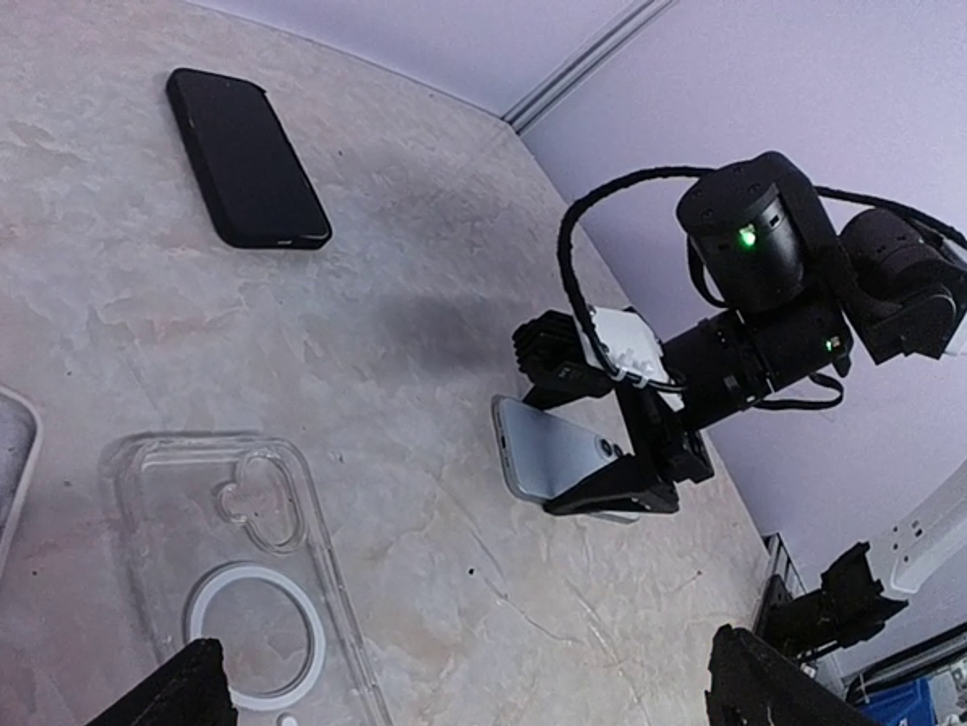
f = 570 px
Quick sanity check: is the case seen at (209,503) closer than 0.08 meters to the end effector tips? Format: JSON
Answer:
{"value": false}
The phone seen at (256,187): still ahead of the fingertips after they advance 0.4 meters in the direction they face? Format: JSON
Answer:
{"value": false}
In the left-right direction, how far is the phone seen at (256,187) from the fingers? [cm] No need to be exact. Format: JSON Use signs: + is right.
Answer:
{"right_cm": -12}
